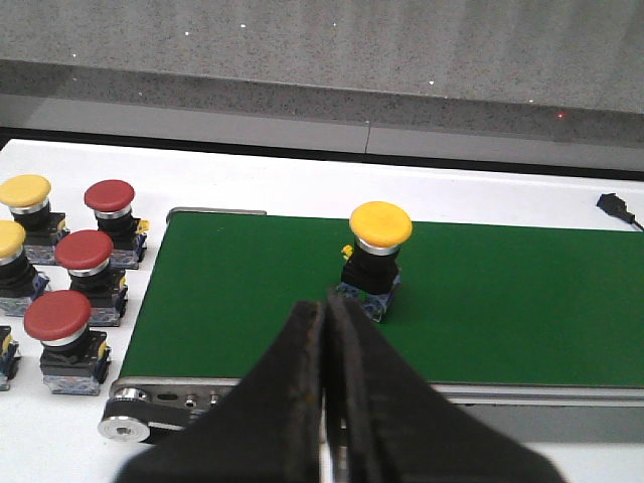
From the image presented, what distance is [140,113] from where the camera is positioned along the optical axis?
55.9cm

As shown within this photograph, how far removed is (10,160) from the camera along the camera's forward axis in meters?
0.541

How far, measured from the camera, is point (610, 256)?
1.324ft

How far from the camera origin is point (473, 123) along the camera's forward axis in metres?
0.562

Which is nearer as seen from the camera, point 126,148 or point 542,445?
point 542,445

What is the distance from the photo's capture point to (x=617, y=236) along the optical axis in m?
0.424

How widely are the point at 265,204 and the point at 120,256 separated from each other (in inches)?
6.04

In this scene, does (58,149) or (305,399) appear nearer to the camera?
(305,399)

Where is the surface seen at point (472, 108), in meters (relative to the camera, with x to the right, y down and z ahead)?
(0.165, -0.122, 0.547)

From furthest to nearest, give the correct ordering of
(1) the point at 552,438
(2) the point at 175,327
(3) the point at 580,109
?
1. (3) the point at 580,109
2. (1) the point at 552,438
3. (2) the point at 175,327

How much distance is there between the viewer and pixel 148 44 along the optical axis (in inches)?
22.36

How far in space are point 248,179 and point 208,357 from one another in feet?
0.927

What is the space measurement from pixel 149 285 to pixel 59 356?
70 millimetres

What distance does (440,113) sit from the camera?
21.74 inches

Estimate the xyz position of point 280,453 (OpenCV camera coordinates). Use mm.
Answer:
(-5, 26, 56)

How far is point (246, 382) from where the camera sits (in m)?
0.075

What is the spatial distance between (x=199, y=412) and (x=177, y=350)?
3.9 cm

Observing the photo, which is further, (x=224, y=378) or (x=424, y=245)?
(x=424, y=245)

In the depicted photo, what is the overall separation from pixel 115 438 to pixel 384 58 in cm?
49.0

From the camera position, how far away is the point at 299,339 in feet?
0.301

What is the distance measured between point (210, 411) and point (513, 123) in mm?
563

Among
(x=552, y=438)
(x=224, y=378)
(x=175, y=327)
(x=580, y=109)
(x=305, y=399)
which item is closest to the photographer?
(x=305, y=399)

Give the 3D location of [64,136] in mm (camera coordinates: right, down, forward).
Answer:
(-302, -97, 582)
